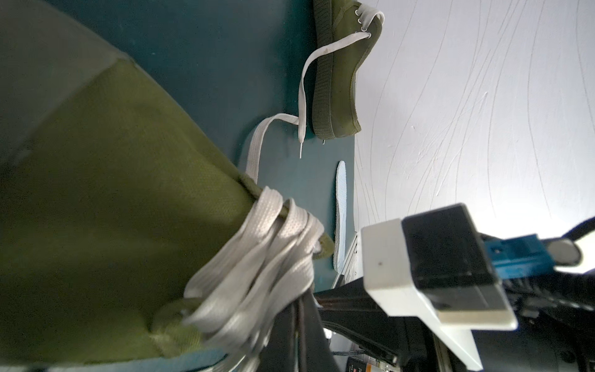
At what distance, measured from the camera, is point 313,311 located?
0.262 feet

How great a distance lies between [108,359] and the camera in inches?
3.96

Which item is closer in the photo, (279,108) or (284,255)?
(284,255)

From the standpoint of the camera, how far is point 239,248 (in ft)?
0.28

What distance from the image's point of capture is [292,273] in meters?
0.08

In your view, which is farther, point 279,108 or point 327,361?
point 279,108

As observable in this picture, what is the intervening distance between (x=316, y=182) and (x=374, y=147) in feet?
1.26

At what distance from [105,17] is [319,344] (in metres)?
0.16

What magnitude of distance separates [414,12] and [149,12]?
26.30 inches

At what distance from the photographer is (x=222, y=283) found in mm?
79

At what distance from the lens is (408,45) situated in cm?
56.0

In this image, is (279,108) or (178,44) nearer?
(178,44)

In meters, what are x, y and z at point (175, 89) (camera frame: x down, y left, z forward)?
(-0.056, 0.075, 0.126)

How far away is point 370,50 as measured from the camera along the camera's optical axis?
0.905ft

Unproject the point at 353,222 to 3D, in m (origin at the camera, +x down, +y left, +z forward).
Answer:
(0.112, -0.188, 0.708)

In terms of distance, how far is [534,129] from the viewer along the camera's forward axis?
1.600 feet

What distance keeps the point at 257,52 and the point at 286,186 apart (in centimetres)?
13.8
